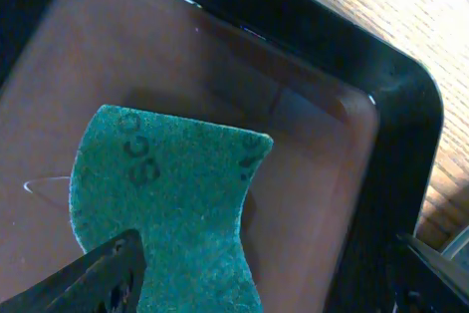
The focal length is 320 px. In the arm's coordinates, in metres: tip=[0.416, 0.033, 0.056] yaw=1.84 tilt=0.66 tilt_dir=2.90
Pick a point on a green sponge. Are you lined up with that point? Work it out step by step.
Green sponge: at (165, 166)
Where the gripper would land if lowered vertically: (229, 226)
Offset right in the picture ≈ -0.027 m
Offset up in the picture ≈ 0.024 m
Picture right, in the arm's axes = (cos(yaw), sin(yaw)) = (cos(1.84), sin(1.84)) = (-0.266, 0.964)
Picture up, in the arm's axes = (-sin(yaw), cos(yaw)) = (-0.964, -0.266)
Move = offset right × picture right + offset up × picture up = -0.027 × (-0.266, 0.964) + 0.024 × (-0.964, -0.266) = (-0.016, -0.032) m
Target = tip + move = (0.416, 0.033) + (-0.016, -0.032) = (0.400, 0.001) m
Length of the move = √((-0.016)² + (-0.032)²) = 0.036 m
Lined up (within 0.02 m)? 0.036 ≥ 0.02, so no
